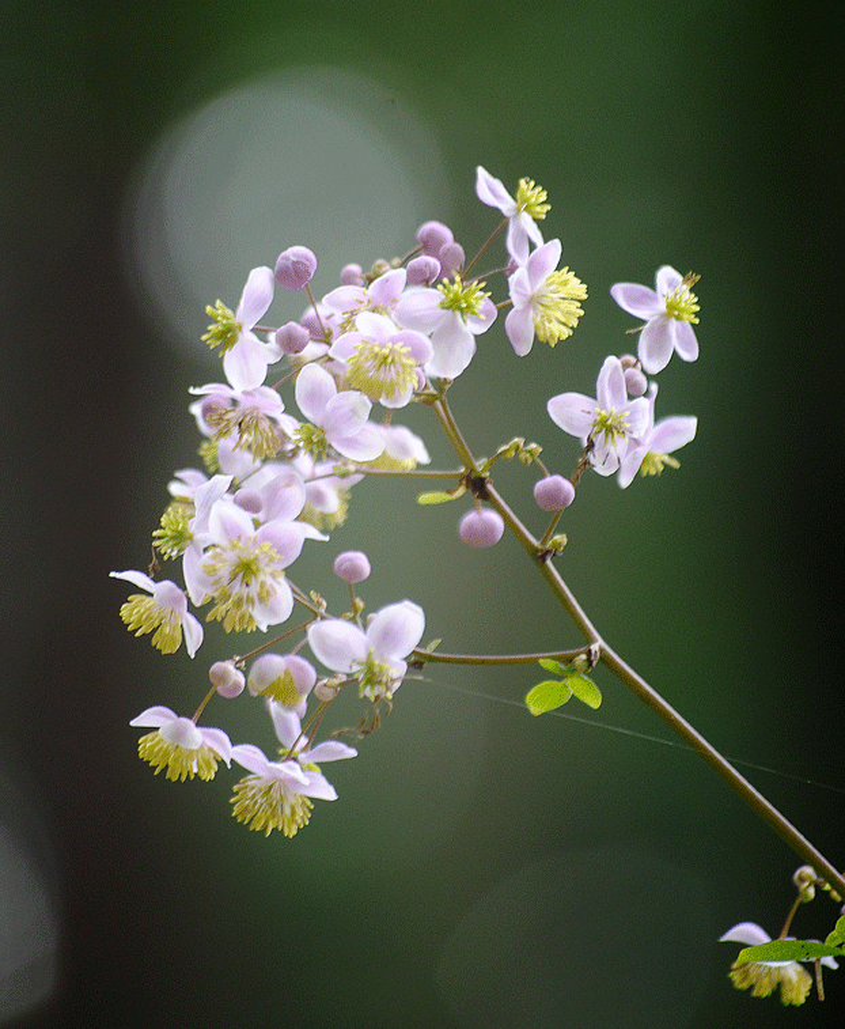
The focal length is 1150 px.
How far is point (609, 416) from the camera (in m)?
0.162
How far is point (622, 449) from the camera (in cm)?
16.6
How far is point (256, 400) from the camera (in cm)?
16.8
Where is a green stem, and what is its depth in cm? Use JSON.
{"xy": [499, 657], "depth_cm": 14.8}
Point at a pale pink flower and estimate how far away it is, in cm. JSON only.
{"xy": [662, 317], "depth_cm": 18.1}
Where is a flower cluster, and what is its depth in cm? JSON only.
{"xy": [341, 439], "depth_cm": 16.3}
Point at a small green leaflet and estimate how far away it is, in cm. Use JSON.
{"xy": [561, 689], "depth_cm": 15.5}
